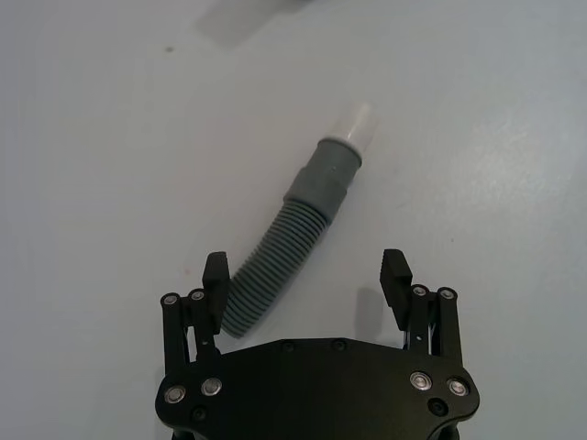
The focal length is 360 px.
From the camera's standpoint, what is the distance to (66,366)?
15.3cm

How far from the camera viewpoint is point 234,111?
9.07 inches

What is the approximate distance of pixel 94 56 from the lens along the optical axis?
0.859 ft

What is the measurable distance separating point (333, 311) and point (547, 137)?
165mm

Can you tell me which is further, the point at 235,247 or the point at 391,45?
the point at 391,45

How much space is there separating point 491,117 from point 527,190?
55 mm

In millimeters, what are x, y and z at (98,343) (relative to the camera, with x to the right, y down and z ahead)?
(-86, 57, 157)

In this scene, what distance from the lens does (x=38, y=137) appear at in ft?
0.725

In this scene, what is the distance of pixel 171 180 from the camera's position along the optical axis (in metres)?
0.203

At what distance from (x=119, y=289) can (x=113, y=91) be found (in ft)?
0.476

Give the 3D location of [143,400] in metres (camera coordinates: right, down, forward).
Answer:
(-0.061, 0.075, 0.145)

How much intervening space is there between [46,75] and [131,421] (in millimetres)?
238

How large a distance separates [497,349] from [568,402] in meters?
0.029

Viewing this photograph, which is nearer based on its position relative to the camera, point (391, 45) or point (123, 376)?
point (123, 376)

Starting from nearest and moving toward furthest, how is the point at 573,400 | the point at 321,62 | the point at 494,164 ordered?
the point at 573,400 < the point at 494,164 < the point at 321,62

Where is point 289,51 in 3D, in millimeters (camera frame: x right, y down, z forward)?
(-4, -117, 258)

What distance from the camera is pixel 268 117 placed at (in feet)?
0.743

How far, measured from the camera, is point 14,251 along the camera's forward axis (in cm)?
18.1

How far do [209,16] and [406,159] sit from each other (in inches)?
7.73

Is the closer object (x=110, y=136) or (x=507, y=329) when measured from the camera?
(x=507, y=329)

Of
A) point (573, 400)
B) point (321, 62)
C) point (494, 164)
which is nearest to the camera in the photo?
point (573, 400)

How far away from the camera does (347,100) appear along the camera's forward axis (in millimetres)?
232

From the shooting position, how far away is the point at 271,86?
0.240 meters
